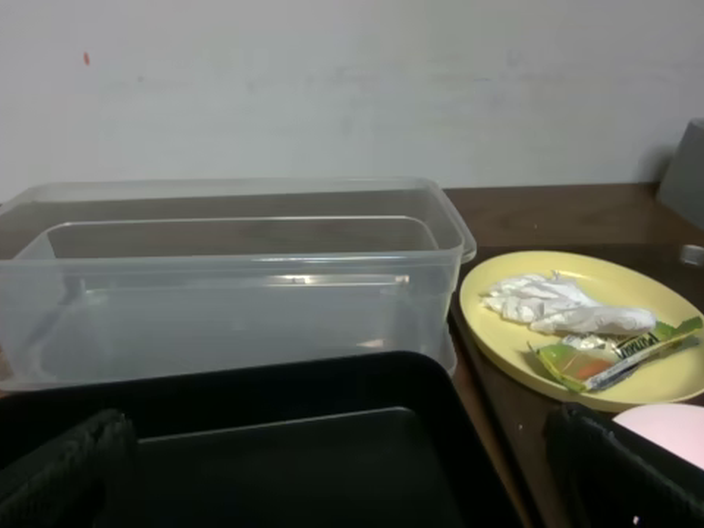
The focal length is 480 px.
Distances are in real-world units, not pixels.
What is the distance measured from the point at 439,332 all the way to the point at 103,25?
0.459 m

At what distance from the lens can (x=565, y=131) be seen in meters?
0.611

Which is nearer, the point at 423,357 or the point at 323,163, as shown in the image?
the point at 423,357

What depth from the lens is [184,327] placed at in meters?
0.296

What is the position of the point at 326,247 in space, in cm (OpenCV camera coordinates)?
(-2.3, -1.5, 41.9)

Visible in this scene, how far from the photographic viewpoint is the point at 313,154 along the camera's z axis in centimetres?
58.3

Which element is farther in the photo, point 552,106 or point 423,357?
point 552,106

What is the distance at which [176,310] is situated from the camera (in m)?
0.286

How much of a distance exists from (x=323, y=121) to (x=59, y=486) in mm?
531

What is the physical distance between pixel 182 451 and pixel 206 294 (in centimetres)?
9.4

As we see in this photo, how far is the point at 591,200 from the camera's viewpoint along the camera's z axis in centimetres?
61.0

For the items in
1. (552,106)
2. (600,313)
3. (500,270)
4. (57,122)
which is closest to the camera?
(600,313)

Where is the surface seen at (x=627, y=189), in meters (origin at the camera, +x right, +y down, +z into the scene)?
(0.364, -0.098, 0.640)

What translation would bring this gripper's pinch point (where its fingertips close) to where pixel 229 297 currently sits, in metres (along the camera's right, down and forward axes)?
(-0.069, -0.014, 0.186)

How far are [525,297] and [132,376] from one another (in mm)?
297

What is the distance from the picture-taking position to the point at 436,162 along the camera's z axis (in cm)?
60.9

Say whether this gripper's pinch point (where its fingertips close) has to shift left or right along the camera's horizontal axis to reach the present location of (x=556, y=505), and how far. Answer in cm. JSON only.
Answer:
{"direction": "right", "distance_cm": 11.3}

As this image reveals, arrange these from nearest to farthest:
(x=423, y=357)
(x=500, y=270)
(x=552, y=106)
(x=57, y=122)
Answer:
1. (x=423, y=357)
2. (x=500, y=270)
3. (x=57, y=122)
4. (x=552, y=106)

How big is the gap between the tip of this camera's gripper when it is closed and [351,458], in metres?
0.200

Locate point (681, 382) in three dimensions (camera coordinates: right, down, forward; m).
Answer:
(0.227, 0.082, 0.333)

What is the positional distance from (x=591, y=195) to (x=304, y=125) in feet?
1.235

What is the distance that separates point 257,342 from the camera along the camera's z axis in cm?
30.8

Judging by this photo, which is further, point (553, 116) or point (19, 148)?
point (553, 116)

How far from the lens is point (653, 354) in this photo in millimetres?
348

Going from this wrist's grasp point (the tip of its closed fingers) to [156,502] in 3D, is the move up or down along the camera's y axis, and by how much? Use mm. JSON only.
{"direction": "down", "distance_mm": 94}

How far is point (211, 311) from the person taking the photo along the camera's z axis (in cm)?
28.8

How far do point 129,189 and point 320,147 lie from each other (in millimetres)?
257
